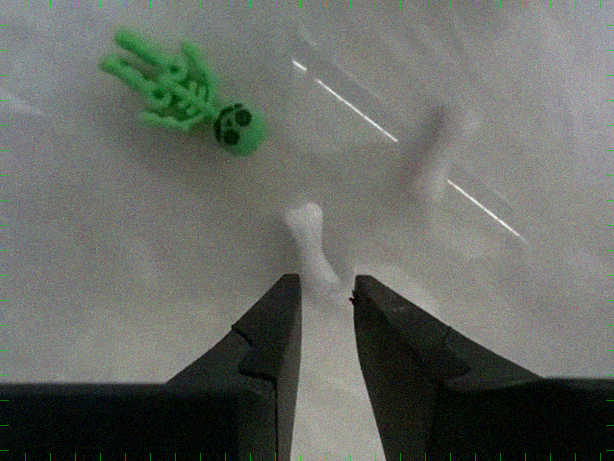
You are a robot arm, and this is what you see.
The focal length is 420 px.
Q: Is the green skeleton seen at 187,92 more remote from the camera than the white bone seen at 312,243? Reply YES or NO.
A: NO
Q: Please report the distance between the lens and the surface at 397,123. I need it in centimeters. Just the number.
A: 11
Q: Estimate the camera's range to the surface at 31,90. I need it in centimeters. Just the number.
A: 9
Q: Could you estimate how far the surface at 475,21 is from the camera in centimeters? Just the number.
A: 10
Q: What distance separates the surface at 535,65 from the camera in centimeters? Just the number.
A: 11
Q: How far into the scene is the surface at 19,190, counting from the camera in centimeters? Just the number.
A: 9
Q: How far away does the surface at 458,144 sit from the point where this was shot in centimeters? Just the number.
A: 11
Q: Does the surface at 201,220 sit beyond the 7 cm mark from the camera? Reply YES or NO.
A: YES
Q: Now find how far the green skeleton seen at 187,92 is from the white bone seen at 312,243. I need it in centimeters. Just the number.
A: 5
